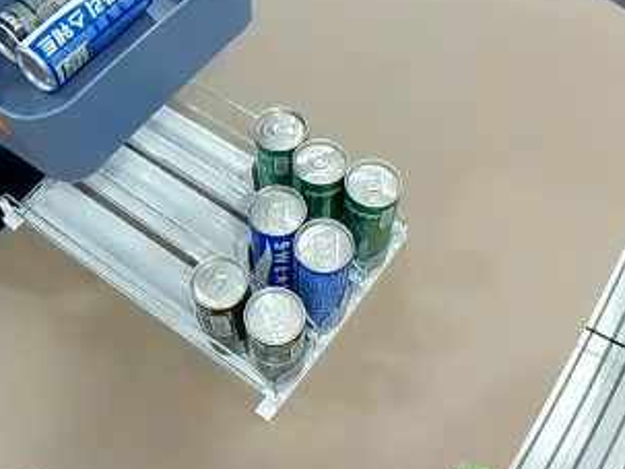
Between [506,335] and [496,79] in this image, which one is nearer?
[506,335]

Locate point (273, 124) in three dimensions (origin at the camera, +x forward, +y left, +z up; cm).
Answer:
(69.3, 3.6, 10.3)

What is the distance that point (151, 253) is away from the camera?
77.7 cm

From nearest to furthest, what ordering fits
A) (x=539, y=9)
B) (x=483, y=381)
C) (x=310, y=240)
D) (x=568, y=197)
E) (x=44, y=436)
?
1. (x=310, y=240)
2. (x=44, y=436)
3. (x=483, y=381)
4. (x=568, y=197)
5. (x=539, y=9)

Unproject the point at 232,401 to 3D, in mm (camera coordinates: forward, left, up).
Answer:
(705, 77, -162)

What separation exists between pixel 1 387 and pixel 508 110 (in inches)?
26.20

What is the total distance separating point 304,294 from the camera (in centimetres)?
67.4

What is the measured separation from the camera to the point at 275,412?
70.1 centimetres

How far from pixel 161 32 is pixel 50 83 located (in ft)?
0.365

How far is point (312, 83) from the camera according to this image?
897 millimetres

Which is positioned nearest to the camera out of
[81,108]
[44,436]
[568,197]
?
[81,108]

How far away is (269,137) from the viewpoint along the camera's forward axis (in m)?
0.687

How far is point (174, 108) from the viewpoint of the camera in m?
0.875

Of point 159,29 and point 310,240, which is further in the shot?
point 310,240

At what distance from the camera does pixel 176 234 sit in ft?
2.587

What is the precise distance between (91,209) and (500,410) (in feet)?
1.596

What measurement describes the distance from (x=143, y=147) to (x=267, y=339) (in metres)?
0.340

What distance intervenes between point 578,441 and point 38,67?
0.714 m

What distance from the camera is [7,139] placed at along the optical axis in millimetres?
571

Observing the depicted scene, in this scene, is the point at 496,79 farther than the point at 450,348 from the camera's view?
Yes

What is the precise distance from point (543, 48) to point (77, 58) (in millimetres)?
616

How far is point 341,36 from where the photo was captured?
93.7 cm

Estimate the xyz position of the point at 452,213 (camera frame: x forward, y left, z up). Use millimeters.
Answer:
(814, -156, 23)
